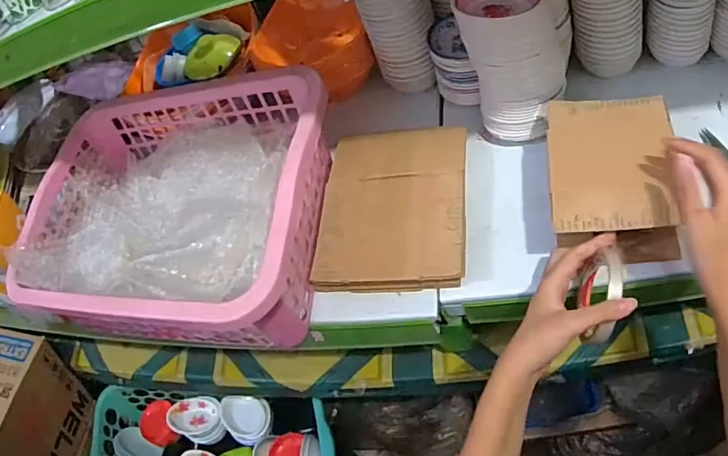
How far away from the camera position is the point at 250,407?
0.898 m

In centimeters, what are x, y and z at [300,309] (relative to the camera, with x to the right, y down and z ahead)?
(-6.8, 8.4, 56.2)

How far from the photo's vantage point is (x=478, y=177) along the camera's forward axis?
0.630 meters

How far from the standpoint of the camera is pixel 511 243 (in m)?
0.565

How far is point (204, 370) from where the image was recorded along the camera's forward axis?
0.878 meters

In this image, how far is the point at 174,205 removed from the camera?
2.006 feet

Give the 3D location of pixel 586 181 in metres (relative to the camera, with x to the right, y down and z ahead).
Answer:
(0.209, -0.042, 0.485)

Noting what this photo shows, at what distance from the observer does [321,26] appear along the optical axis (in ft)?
2.459

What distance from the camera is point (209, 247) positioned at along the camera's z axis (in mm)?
520

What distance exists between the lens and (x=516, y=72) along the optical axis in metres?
0.556

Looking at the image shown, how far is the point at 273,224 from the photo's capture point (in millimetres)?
488

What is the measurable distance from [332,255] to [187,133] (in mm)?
289

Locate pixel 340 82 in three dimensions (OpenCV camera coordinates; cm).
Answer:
(-3.4, -18.4, 68.7)
